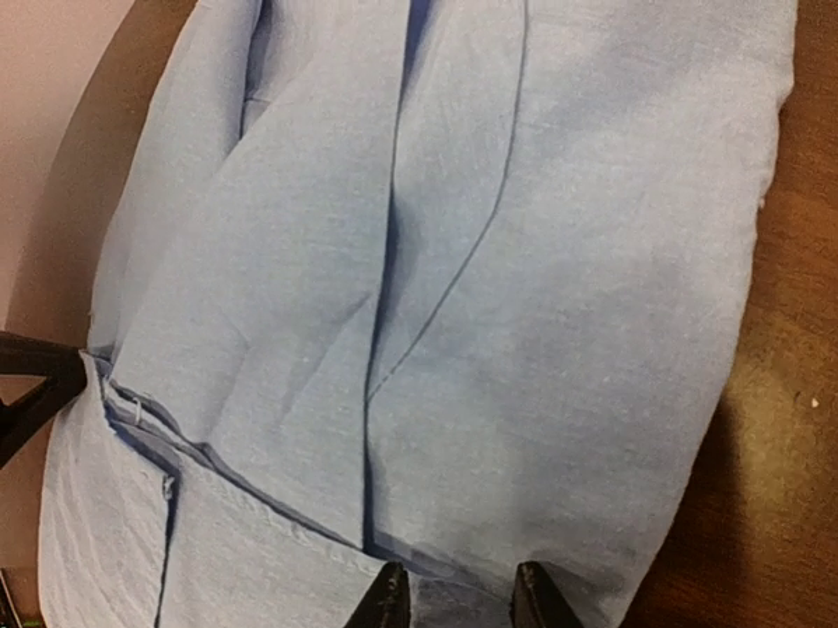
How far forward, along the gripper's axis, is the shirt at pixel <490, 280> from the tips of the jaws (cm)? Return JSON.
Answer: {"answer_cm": 4.2}
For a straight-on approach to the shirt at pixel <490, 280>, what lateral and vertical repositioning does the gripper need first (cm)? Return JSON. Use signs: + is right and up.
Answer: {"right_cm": 0.6, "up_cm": 5.4}
